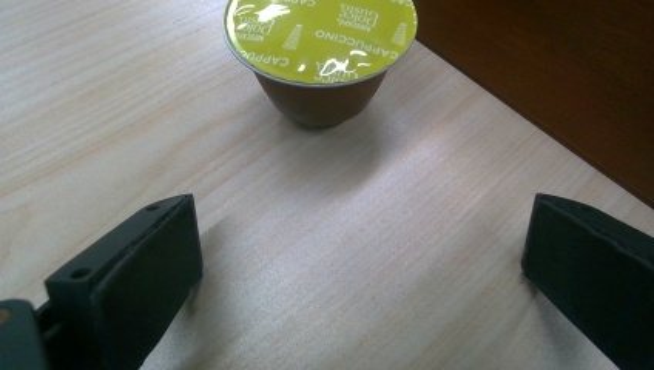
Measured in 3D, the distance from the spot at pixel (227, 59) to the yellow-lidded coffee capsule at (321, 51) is 6.6 cm.
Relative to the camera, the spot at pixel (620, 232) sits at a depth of 6.7 cm.
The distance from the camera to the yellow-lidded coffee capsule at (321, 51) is 8.6 cm.
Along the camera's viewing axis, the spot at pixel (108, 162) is 11.5 cm out.
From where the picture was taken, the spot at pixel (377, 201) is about 10.9 cm away.
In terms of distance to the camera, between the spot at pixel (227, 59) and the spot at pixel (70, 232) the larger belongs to the spot at pixel (227, 59).
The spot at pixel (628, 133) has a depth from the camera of 9.7 cm.
